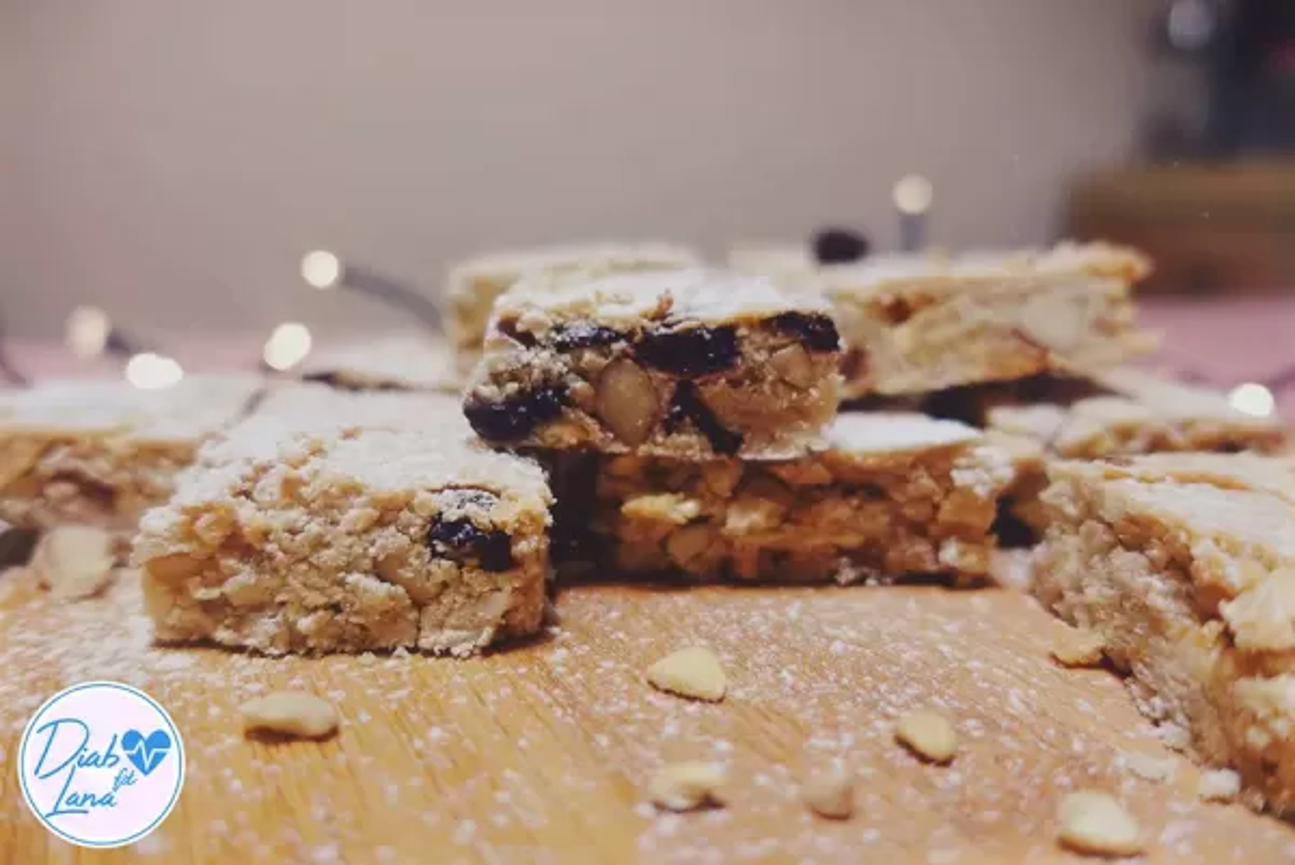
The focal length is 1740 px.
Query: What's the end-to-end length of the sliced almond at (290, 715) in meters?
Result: 0.011 m
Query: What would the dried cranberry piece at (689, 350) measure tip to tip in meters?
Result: 0.013 m
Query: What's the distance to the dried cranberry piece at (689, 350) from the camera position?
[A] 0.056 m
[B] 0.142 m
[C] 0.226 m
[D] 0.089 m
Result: [C] 0.226 m
